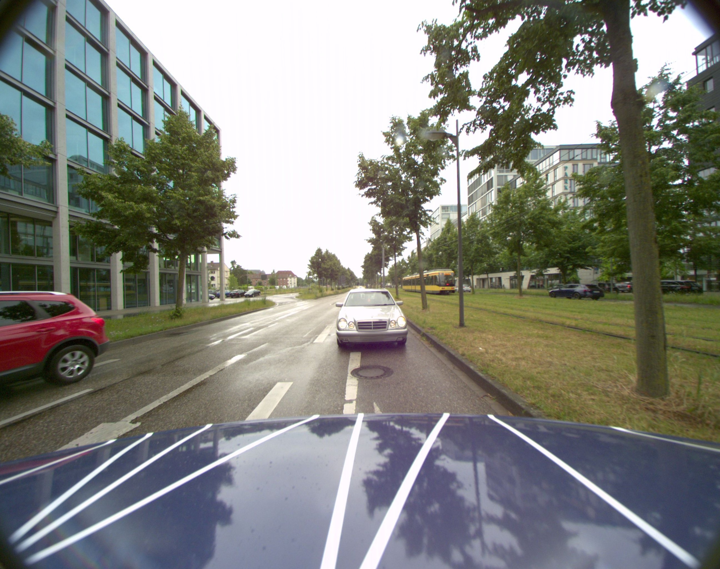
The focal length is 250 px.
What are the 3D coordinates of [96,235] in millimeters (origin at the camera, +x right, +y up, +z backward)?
(-11916, 2328, -11387)

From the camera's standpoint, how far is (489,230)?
2503 cm

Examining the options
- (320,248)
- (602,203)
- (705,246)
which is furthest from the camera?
(320,248)

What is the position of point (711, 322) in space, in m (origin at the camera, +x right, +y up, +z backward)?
(12.51, -1.25, -9.03)

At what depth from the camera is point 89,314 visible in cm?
492

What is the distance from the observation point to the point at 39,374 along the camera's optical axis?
3.99 metres

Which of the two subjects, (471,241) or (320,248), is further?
(320,248)

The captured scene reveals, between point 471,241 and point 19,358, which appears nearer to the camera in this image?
point 19,358

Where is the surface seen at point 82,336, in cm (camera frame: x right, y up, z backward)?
(-507, -90, -460)

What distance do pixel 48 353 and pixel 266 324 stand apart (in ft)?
25.0

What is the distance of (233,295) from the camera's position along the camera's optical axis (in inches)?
1887

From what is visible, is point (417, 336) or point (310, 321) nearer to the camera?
point (417, 336)

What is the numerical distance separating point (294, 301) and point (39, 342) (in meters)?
26.8

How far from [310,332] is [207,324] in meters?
6.05

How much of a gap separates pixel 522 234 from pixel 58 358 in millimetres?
26091

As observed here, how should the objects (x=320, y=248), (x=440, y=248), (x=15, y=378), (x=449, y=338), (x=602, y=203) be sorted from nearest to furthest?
(x=15, y=378) < (x=449, y=338) < (x=602, y=203) < (x=440, y=248) < (x=320, y=248)

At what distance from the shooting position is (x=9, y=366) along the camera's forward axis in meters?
3.63

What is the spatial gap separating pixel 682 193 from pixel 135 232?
27.0m

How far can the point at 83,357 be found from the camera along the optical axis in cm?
460

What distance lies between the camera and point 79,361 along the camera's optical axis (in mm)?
4548

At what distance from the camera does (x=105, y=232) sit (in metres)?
11.4

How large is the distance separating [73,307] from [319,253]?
159 ft

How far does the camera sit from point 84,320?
189 inches
